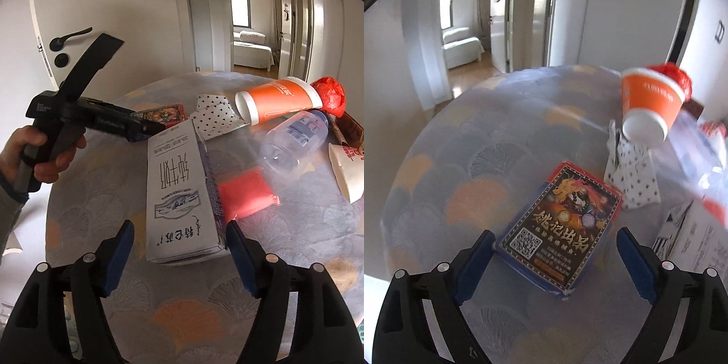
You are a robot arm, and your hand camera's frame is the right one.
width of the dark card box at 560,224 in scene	5.4 cm
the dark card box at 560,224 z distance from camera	11.5 cm
